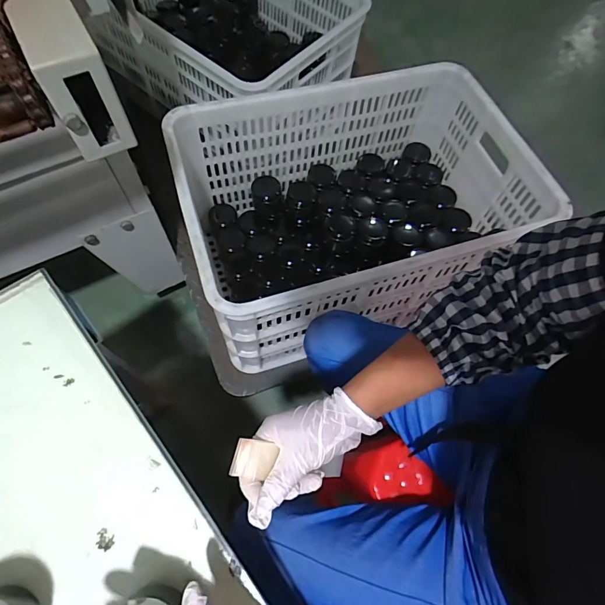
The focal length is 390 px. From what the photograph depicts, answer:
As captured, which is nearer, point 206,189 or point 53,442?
point 53,442

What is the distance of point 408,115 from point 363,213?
0.245 meters

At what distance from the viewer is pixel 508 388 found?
0.446m

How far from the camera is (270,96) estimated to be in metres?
0.720

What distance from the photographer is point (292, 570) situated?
16.99 inches

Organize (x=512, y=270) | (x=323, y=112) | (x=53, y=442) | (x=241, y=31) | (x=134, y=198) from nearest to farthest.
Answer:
(x=512, y=270) < (x=53, y=442) < (x=134, y=198) < (x=323, y=112) < (x=241, y=31)

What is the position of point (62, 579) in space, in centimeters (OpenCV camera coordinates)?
(-21.2, 24.4, 34.4)

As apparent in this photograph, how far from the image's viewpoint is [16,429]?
1.297 ft

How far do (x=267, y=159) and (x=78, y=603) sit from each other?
795 mm

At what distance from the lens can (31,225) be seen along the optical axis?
663 mm

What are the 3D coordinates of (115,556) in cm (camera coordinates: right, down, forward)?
(-17.0, 23.1, 35.5)

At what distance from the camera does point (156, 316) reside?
44.10 inches

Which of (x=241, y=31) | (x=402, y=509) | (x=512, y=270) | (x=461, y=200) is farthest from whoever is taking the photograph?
(x=241, y=31)

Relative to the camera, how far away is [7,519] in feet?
1.192

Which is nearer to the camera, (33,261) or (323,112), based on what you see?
(33,261)

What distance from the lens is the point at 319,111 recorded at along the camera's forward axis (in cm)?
80.0

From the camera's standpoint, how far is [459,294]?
1.234 feet

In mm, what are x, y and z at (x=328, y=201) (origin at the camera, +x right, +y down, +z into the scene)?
(60, -232, 902)

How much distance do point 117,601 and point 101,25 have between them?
116.1cm

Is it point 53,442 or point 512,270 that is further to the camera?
point 53,442

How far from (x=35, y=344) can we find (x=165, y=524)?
0.784 feet

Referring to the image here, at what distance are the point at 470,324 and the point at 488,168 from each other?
58.7 cm

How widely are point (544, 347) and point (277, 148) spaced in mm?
684
